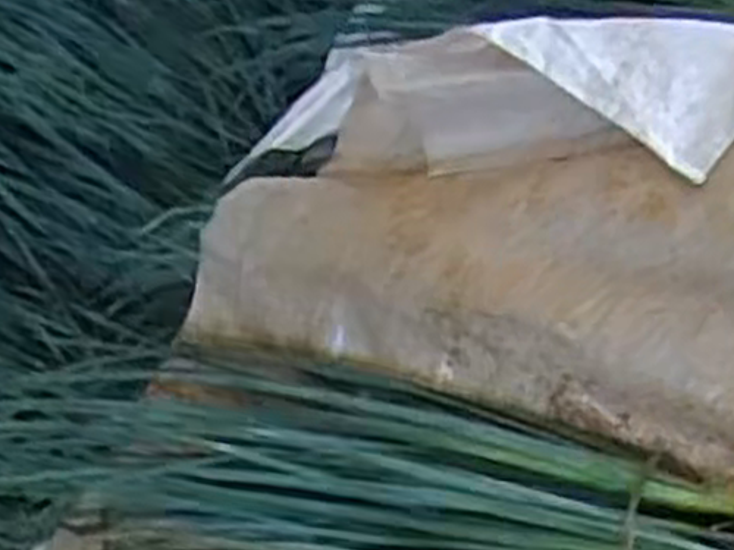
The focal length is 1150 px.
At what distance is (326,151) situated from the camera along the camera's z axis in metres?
1.06

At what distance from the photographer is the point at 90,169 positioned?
4.615 feet

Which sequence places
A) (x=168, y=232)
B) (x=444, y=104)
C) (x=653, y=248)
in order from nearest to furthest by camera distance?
(x=653, y=248)
(x=444, y=104)
(x=168, y=232)

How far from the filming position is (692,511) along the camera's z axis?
0.73 meters

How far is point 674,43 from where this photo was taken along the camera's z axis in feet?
2.78

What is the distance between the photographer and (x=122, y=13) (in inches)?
59.07

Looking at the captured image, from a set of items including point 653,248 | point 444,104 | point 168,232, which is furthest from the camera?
point 168,232

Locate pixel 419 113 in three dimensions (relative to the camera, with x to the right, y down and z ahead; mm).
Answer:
(44, -123, 915)

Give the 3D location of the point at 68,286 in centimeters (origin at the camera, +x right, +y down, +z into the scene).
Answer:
(-32.6, 1.8, 142.2)

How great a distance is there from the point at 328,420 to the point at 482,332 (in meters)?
0.14

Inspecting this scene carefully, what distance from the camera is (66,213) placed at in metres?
1.40

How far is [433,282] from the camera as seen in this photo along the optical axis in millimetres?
860

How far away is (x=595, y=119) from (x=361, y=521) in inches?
13.47

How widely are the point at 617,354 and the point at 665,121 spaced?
0.558 feet

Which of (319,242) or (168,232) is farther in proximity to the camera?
(168,232)

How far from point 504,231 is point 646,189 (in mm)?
105

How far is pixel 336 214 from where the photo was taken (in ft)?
3.05

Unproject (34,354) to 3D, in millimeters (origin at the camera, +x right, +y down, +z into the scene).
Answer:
(-340, 89, 1331)

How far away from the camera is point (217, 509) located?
30.75 inches

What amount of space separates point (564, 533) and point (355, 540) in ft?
0.45

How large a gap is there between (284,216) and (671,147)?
1.032ft
